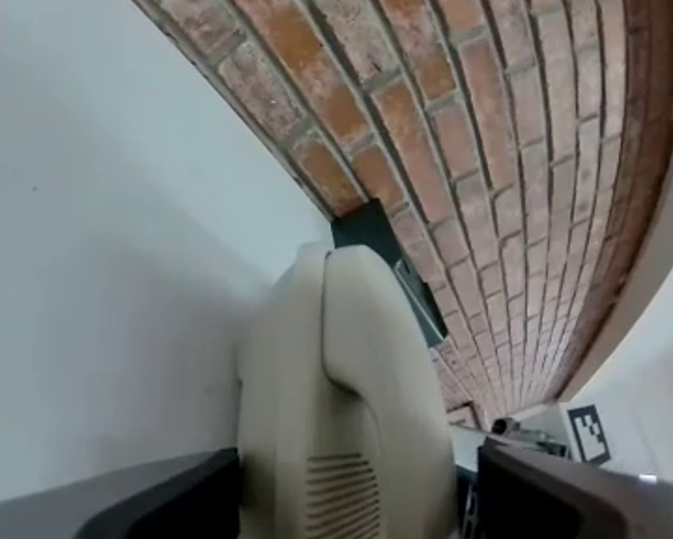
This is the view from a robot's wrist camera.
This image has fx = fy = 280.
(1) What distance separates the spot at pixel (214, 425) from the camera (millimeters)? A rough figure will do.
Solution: 142 millimetres
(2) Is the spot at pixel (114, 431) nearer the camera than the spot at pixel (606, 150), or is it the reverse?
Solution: the spot at pixel (114, 431)
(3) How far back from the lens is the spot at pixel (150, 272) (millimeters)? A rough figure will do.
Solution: 153 millimetres
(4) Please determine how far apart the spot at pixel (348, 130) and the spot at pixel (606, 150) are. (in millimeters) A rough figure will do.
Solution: 469 millimetres
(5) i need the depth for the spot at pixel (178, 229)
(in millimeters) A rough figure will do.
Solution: 183 millimetres
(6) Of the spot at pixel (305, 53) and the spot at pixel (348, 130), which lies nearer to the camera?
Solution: the spot at pixel (305, 53)
